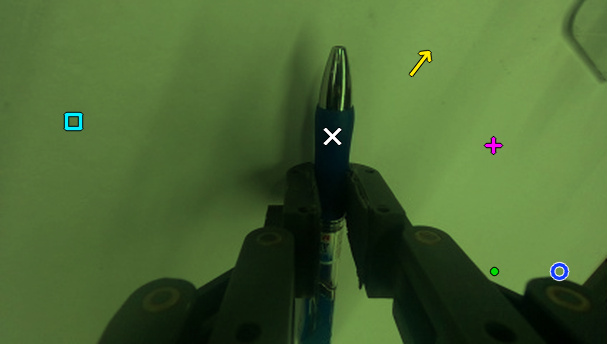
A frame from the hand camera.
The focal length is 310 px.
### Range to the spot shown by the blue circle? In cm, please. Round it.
24 cm

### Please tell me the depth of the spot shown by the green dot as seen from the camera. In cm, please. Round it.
21 cm

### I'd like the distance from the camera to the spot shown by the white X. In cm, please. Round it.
9 cm

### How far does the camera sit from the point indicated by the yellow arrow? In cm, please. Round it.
12 cm

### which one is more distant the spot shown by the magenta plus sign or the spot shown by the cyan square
the spot shown by the magenta plus sign

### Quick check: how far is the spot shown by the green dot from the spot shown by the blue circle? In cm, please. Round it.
8 cm

